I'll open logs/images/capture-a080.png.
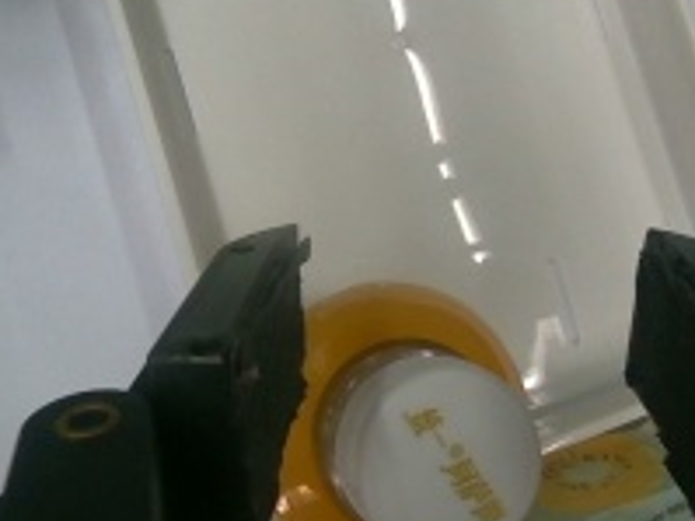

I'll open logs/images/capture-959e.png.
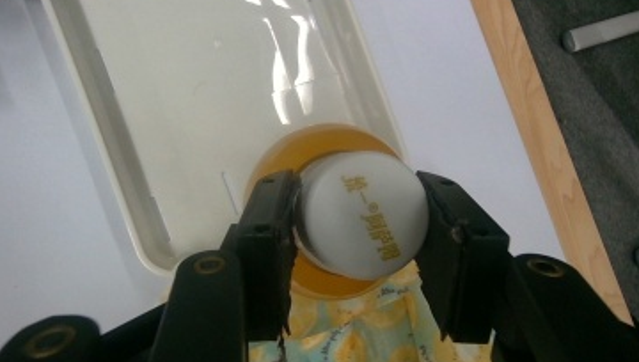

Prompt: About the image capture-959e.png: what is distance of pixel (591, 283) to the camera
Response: ~41.6 cm

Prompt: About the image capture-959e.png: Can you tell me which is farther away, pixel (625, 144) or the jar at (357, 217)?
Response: pixel (625, 144)

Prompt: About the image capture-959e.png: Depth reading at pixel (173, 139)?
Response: ~28.8 cm

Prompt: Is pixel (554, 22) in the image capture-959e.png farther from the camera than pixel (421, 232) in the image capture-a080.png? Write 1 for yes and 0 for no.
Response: 1

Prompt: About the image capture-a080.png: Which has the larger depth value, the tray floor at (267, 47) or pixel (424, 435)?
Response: the tray floor at (267, 47)

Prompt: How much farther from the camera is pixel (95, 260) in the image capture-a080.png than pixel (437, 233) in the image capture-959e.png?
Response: 18.5 cm

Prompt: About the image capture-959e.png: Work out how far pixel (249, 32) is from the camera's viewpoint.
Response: ~31.0 cm

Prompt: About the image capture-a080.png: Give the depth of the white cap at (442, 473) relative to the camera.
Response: ~13.2 cm

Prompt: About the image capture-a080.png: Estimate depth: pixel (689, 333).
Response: ~8.5 cm

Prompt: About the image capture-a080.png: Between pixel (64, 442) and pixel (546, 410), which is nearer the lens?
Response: pixel (64, 442)

